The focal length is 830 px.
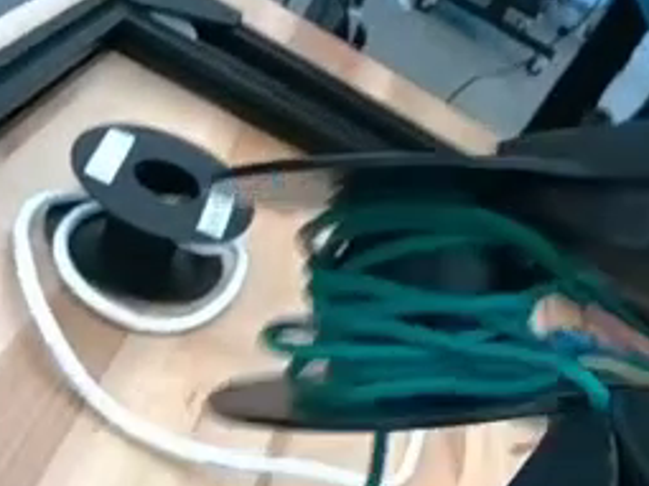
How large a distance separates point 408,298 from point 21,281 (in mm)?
213

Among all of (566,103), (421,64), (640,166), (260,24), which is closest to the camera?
(640,166)

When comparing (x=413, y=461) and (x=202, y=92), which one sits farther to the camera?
(x=202, y=92)

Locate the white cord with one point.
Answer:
[67, 362]

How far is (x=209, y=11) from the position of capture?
19.29 inches

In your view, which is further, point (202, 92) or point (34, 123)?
point (202, 92)

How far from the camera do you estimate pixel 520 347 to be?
0.373 ft

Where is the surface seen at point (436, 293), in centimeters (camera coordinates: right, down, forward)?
(1.6, 0.7, 11.7)

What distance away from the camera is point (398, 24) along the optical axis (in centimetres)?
304.7

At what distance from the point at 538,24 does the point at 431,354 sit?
365.5 cm

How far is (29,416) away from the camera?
269mm

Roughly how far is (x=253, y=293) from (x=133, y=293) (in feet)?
0.17

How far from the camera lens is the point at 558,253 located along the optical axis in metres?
0.12

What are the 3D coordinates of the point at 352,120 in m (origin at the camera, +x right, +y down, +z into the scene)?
(0.019, -0.072, 0.499)

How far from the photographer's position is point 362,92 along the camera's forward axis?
1.695 ft

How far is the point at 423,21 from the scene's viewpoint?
323.8 centimetres

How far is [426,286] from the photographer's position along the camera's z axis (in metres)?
0.12

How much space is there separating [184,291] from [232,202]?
0.04 meters
